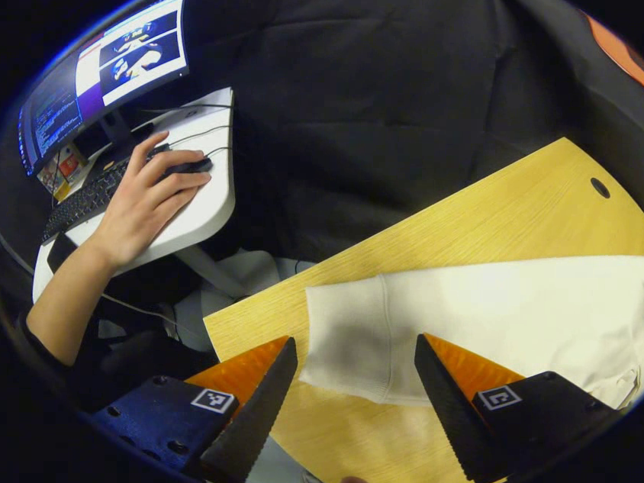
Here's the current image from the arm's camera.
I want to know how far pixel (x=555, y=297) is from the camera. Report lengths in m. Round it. 0.14 m
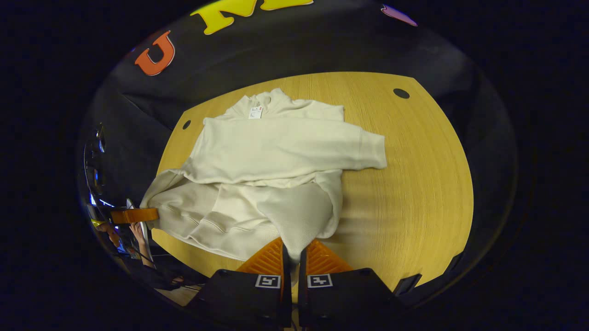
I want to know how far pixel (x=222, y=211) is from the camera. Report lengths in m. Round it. 0.27 m
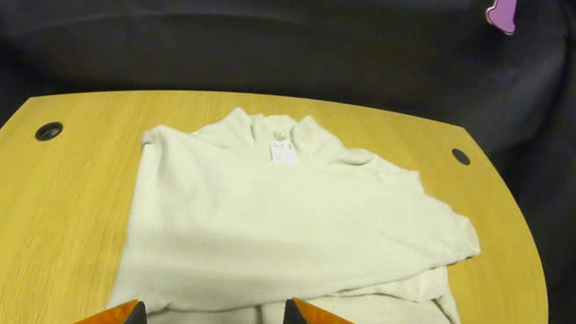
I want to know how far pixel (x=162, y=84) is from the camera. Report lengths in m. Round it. 0.42 m
